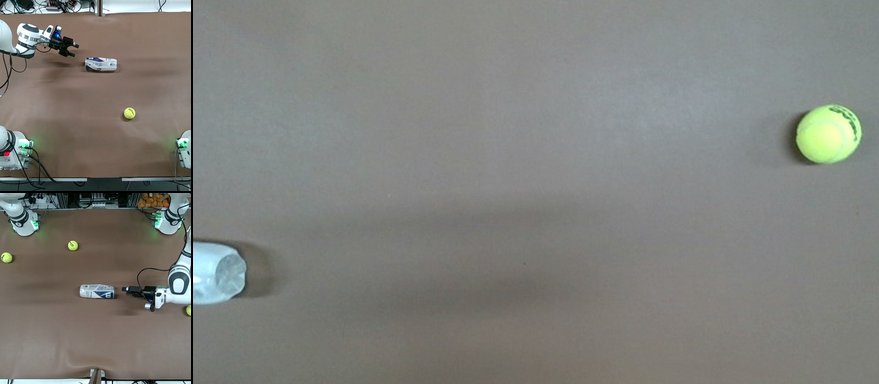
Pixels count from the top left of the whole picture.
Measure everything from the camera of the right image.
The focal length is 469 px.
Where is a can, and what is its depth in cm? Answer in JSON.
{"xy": [208, 273], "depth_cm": 56.8}
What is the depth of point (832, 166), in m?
0.579
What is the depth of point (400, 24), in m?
0.561
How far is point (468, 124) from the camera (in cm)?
58.4
